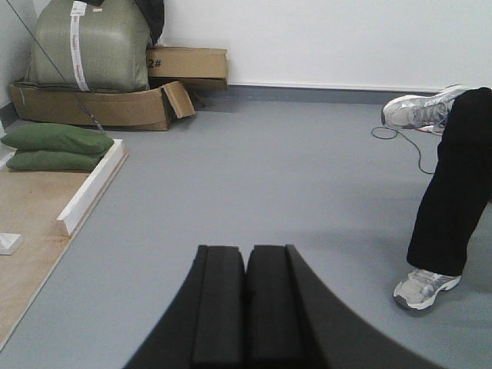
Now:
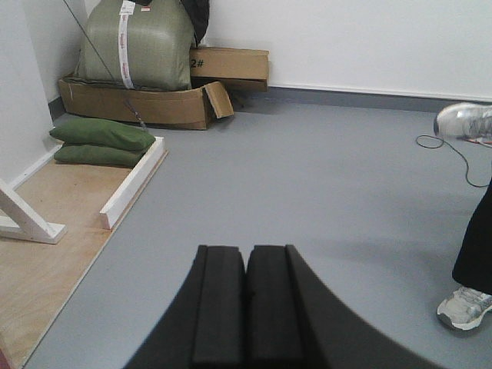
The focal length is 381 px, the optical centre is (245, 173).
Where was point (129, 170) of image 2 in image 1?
[87, 174]
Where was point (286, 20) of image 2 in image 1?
[242, 18]
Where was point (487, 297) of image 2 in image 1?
[439, 276]
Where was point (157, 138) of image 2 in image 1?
[115, 141]
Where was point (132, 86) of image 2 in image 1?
[87, 88]
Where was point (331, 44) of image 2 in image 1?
[287, 41]
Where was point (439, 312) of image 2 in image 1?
[395, 294]
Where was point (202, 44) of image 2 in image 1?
[159, 43]
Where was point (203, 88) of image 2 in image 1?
[161, 88]
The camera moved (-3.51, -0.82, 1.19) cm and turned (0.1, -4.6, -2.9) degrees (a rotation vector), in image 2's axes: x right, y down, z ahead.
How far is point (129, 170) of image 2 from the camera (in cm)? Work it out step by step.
In image 1: (87, 174)
Lens distortion: small
Without the rotation = (87, 174) rotated by (-0.1, 4.6, 2.9) degrees = (122, 168)
Parallax in x = 122 − 129 = -7 px, too small to triangulate
Depth ≈ 185.6 cm
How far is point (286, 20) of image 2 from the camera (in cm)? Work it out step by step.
In image 1: (242, 18)
Lens distortion: small
Without the rotation = (242, 18) rotated by (-0.1, 4.6, 2.9) degrees = (280, 19)
Parallax in x = 280 − 286 = -6 px, too small to triangulate
Depth ≈ 241.3 cm
